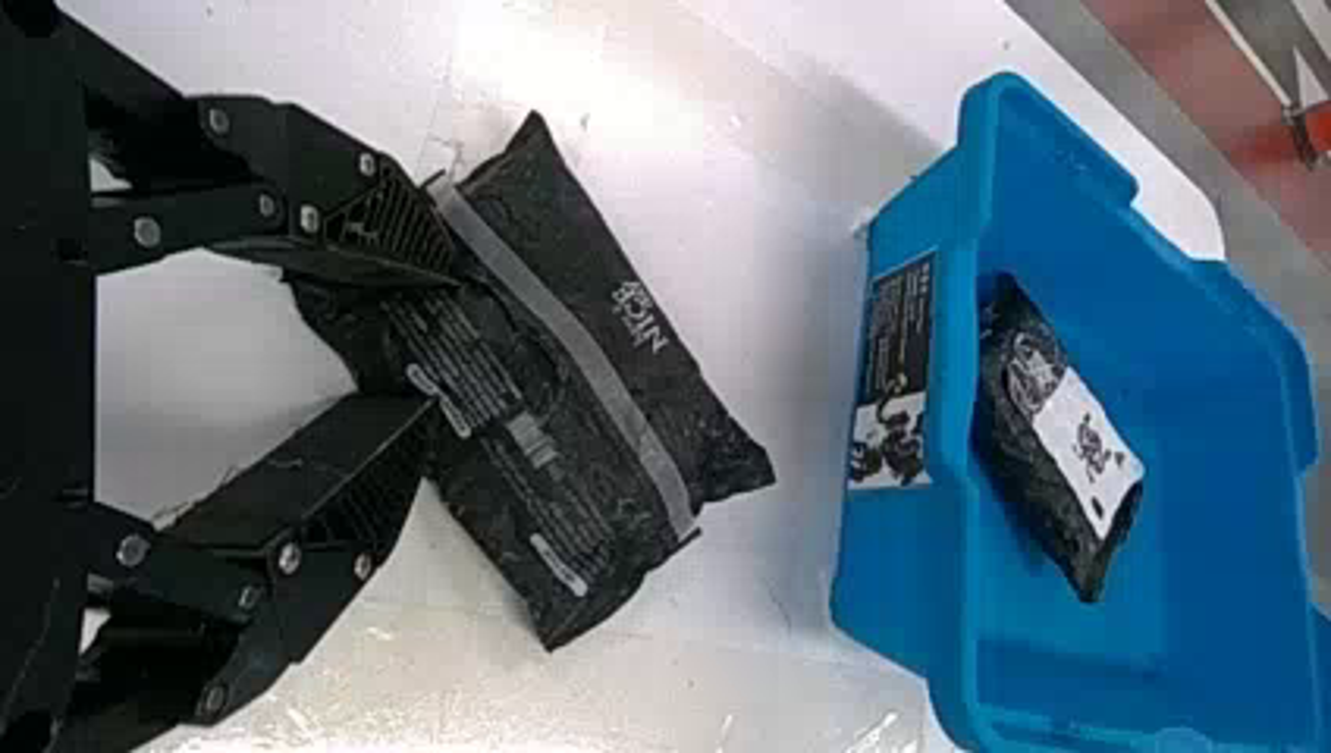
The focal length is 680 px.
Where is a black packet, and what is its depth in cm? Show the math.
Position in the image: (1065, 469)
Edge pixels: (992, 477), (1099, 406)
Apparent span = √((1099 - 992)² + (477 - 406)²) = 128 px
Physical span ≈ 6.5 cm
Distance from the camera = focal length · physical span / apparent span = 680 · 6.5 / 128 = 34.5 cm
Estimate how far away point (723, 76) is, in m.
0.29
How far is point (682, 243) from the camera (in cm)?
26.1
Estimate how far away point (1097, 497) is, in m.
0.32
